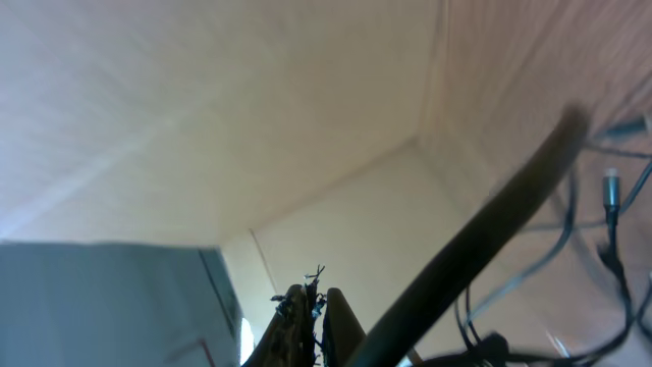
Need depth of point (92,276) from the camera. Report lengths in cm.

251.4

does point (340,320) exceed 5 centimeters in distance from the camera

Yep

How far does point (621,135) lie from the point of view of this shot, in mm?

325

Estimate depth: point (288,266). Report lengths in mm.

1073

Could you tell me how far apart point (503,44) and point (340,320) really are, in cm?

45.1

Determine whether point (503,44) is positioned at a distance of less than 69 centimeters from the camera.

Yep

